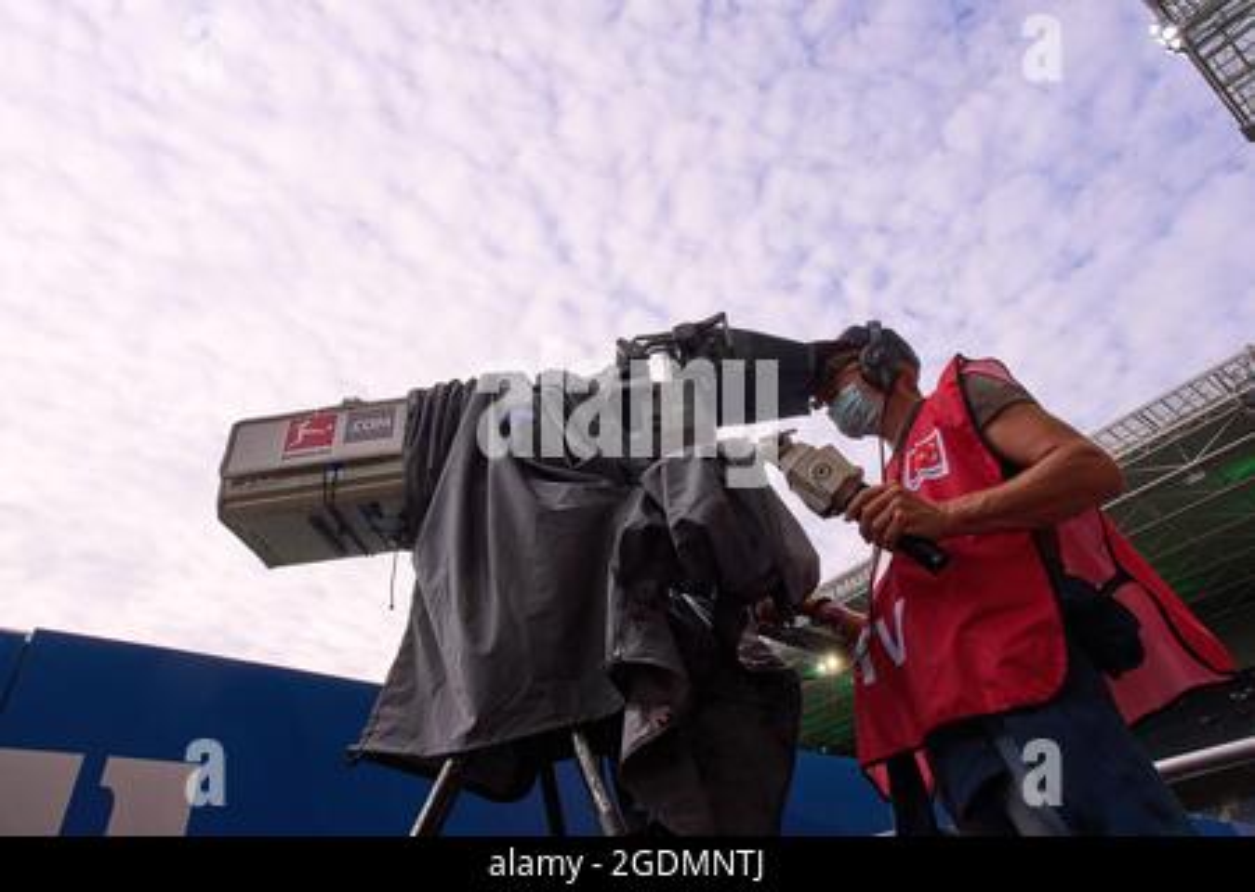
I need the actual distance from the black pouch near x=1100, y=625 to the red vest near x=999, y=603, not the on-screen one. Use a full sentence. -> Taking depth into account, the black pouch near x=1100, y=625 and the red vest near x=999, y=603 are 0.18 m apart.
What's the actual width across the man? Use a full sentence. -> The physical width of the man comes out to 0.57 m.
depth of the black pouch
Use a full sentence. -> In camera coordinates, the black pouch has a depth of 2.06 m.
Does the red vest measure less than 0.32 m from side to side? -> No.
